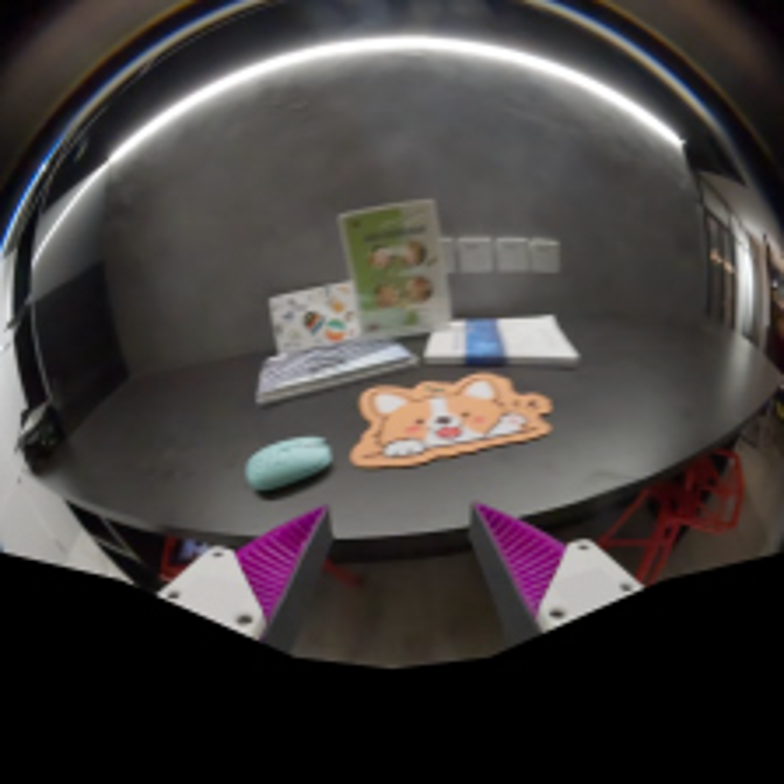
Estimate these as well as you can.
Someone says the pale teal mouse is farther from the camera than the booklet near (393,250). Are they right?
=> No.
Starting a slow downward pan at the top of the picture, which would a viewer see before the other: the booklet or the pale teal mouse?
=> The booklet.
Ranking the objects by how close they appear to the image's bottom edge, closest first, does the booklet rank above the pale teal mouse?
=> No.
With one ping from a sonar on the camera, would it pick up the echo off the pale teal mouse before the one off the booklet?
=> Yes.
